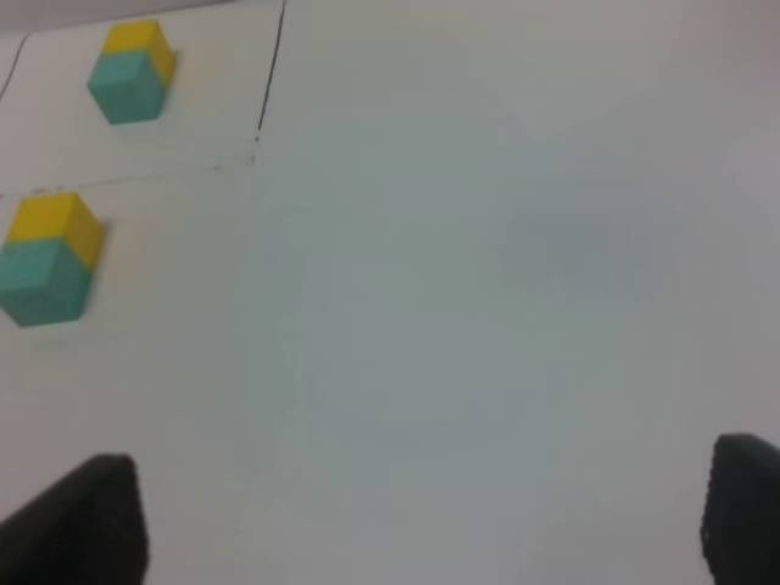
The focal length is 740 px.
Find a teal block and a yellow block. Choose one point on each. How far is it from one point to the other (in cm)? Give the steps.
Teal block: at (44, 279), depth: about 46.0 cm
Yellow block: at (61, 213), depth: about 49.3 cm
Gap in the image plane: about 4.4 cm
Depth gap = 49.3 - 46.0 = 3.3 cm
Total distance = sqrt(gap in the image plane^2 + depth gap^2) = sqrt(4.4^2 + 3.3^2) = 5.5 cm
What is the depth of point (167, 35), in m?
0.682
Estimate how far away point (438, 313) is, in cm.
44.0
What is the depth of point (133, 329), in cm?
46.9
